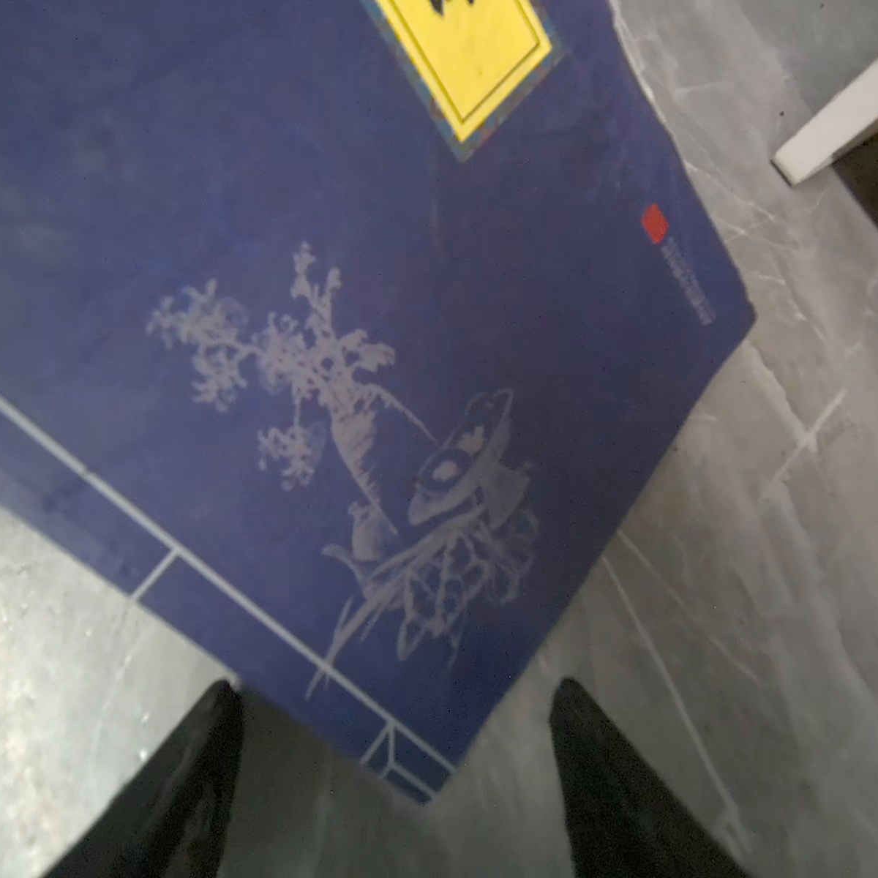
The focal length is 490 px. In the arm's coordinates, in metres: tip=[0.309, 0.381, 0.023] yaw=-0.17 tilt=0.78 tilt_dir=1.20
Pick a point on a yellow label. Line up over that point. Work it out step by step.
Yellow label: pixel (473, 47)
Where the gripper would land: (383, 704)
Error right in the image ≈ 0.011 m
Error up in the image ≈ 0.113 m
Image right, in the arm's axes = (cos(yaw), sin(yaw)) = (cos(-0.17), sin(-0.17)) = (0.986, -0.169)
Image up, in the arm's axes = (-sin(yaw), cos(yaw)) = (0.169, 0.986)
Move = error right × image right + error up × image up = 0.011 × (0.986, -0.169) + 0.113 × (0.169, 0.986) = (0.030, 0.110) m
Target = tip + move = (0.309, 0.381) + (0.030, 0.110) = (0.339, 0.491) m
Distance to move = √(0.030² + 0.110²) = 0.114 m
Lined up already (within 0.02 m)? 0.114 ≥ 0.02, so no
